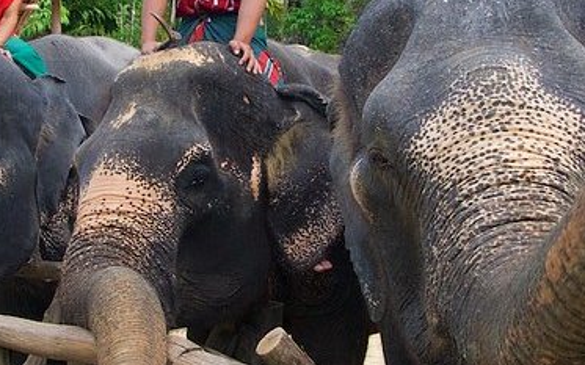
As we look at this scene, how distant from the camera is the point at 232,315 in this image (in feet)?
13.4

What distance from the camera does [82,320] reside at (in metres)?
3.27

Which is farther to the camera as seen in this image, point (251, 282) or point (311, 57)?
point (311, 57)

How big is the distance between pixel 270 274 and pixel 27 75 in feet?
6.36

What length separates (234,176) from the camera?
3.97 metres

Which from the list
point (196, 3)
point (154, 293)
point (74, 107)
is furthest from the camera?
point (74, 107)

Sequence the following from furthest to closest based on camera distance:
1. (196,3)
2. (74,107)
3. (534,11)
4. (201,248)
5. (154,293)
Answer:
1. (74,107)
2. (196,3)
3. (201,248)
4. (154,293)
5. (534,11)

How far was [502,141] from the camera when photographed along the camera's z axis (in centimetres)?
206

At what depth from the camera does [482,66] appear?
2.26 m

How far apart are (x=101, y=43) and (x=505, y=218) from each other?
5.13 m

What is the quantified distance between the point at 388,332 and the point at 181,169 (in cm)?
100

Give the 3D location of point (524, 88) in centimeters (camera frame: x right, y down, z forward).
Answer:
(44, -18, 218)

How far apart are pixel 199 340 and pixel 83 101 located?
1790 millimetres

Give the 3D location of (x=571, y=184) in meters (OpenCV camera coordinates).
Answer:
(0.48, 0.00, 1.98)

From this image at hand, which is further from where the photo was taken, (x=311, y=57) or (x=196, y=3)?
(x=311, y=57)

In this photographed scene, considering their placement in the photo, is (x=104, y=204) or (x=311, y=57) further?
(x=311, y=57)

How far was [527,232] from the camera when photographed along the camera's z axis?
1841 mm

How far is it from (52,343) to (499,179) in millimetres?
1799

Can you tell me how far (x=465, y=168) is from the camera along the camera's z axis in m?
2.06

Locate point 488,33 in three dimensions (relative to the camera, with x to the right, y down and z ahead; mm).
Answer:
(427, -325, 2467)

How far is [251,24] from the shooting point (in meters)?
4.43

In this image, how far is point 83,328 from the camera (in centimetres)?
327

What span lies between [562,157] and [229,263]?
2092mm
